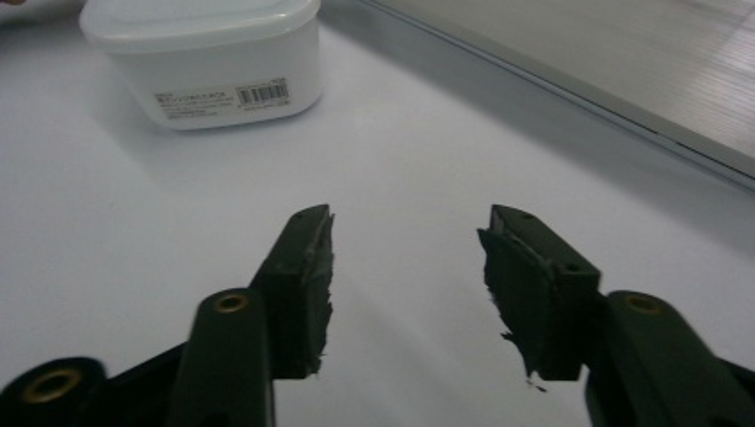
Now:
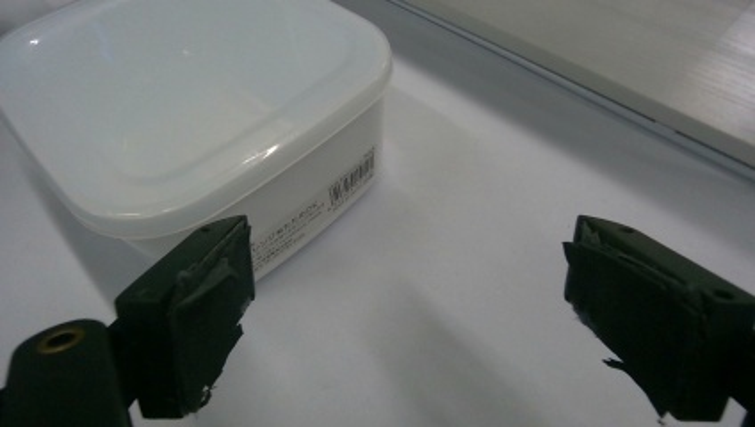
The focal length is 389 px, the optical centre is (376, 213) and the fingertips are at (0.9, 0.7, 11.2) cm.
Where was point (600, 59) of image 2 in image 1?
[603, 75]
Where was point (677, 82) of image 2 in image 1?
[676, 97]
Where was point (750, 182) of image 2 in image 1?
[751, 192]
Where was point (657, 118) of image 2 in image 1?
[659, 130]
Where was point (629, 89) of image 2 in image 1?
[631, 104]
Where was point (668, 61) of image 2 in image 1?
[667, 77]
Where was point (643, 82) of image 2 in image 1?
[644, 97]
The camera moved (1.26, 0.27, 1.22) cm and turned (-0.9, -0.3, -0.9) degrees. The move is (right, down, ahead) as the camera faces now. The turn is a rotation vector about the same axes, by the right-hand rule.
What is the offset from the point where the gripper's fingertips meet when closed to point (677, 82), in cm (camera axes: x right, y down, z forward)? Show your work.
In image 1: (676, 97)
Lens distortion: small
Without the rotation = (676, 97) rotated by (0.9, 0.3, 0.9) degrees = (683, 95)
Shift in y = 95 - 82 = 13 px
Pixels from centre = 95 - 213 = -118 px
Depth = (focal length * move down - pixels from centre * move ahead) / shift = (389 * 0.27 - (-118) * 1.22) / 13 = (105.03 - (-143.96)) / 13 = 248.99 / 13 = 19.2 cm
Right of the camera = (x - centre x) * depth / focal length = (677 - 376) * 19.2 / 389 = 14.9 cm
Down from the camera = (y - centre y) * depth / focal length = (82 - 213) * 19.2 / 389 = -6.5 cm
From the fingertips = (right, down, depth) - fingertips = (14.9, -6.5, 19.2) - (0.9, 0.7, 11.2) = (14.0, -7.2, 8.0) cm
Between the fingers? no
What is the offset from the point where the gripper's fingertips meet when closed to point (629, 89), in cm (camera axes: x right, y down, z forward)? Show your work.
In image 1: (631, 104)
Lens distortion: small
Without the rotation = (631, 104) rotated by (0.9, 0.3, 0.9) degrees = (637, 101)
Shift in y = 101 - 89 = 12 px
Pixels from centre = 101 - 213 = -112 px
Depth = (focal length * move down - pixels from centre * move ahead) / shift = (389 * 0.27 - (-112) * 1.22) / 12 = (105.03 - (-136.64)) / 12 = 241.67 / 12 = 20.1 cm
Right of the camera ≈ 13.2 cm
Down from the camera ≈ -6.5 cm
From the fingertips = (right, down, depth) - fingertips = (13.2, -6.5, 20.1) - (0.9, 0.7, 11.2) = (12.3, -7.2, 8.9) cm
Between the fingers? no
